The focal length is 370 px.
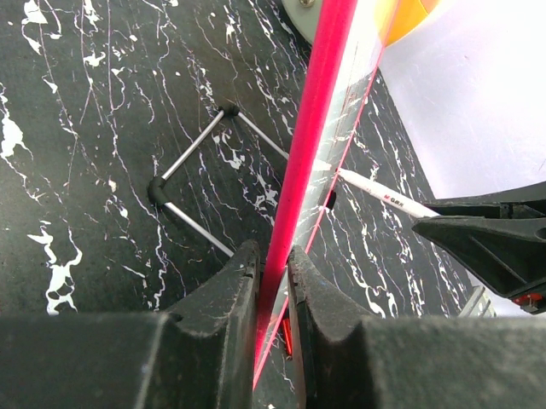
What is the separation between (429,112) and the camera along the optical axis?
771mm

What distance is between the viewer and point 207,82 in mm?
389

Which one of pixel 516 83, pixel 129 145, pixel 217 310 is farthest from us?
pixel 516 83

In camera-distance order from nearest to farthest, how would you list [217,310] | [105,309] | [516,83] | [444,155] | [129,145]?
1. [217,310]
2. [105,309]
3. [129,145]
4. [516,83]
5. [444,155]

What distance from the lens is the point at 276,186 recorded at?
0.411m

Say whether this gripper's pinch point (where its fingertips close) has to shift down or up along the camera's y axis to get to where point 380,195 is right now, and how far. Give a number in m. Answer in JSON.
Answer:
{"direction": "up", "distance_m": 0.026}

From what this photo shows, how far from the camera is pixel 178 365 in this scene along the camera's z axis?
1.73 inches

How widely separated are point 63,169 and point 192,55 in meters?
0.197

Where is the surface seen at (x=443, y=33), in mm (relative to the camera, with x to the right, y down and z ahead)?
(344, -345, 735)

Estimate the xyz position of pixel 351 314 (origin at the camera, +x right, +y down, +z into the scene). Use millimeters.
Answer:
(16, 23, 77)

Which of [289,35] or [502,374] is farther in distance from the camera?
[289,35]

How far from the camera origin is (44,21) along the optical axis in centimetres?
28.1

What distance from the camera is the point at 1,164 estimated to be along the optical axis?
0.227 metres

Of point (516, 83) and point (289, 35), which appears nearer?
point (289, 35)

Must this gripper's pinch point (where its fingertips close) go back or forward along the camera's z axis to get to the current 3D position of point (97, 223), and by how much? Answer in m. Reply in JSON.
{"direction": "forward", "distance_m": 0.106}

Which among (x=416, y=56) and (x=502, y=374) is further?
(x=416, y=56)

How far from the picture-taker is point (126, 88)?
0.312 meters

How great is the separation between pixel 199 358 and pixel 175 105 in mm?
328

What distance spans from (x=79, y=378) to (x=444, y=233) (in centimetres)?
26.2

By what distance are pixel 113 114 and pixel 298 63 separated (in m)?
0.330

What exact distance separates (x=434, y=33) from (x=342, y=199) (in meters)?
0.484

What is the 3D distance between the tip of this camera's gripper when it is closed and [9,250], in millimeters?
166

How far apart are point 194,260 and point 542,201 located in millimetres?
249

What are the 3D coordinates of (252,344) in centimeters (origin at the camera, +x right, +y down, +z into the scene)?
(-0.6, 4.5, 11.9)

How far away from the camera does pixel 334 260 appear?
17.24 inches

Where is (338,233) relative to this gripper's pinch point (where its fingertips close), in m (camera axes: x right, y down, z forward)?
(0.083, 0.018, 0.314)

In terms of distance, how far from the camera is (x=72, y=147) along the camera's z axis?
262mm
